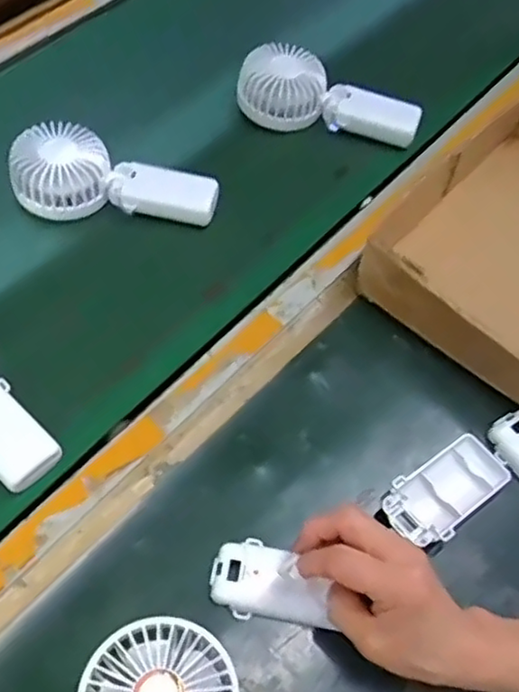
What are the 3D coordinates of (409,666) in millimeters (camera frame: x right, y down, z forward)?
(86, 182, 365)

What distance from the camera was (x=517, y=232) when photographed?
30.97 inches

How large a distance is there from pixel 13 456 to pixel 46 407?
15.7 centimetres

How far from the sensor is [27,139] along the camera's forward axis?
60.5 centimetres

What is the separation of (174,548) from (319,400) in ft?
0.531

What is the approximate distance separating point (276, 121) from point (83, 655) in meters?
0.534

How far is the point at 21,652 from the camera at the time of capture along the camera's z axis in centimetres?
38.9

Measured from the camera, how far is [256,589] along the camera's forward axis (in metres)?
0.412

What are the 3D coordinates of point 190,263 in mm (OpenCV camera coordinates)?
(-66, -78, 650)

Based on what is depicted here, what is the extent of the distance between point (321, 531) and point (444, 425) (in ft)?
0.569

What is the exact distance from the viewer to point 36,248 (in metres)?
0.603

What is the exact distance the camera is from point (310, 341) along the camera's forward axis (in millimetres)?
550

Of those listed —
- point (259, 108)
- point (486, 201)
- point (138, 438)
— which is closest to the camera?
point (138, 438)

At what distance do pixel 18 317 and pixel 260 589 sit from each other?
33.7cm

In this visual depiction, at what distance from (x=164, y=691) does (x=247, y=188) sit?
0.519 m

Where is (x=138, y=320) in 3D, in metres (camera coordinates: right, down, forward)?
(-0.115, -0.024, 0.633)

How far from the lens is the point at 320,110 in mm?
701

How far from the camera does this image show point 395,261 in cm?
52.3

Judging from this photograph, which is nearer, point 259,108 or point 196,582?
point 196,582

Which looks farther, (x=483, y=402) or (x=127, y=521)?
(x=483, y=402)

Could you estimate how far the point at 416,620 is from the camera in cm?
35.5

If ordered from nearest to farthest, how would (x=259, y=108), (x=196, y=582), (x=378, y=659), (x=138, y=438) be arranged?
(x=378, y=659) < (x=196, y=582) < (x=138, y=438) < (x=259, y=108)

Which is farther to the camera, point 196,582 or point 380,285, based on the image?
point 380,285
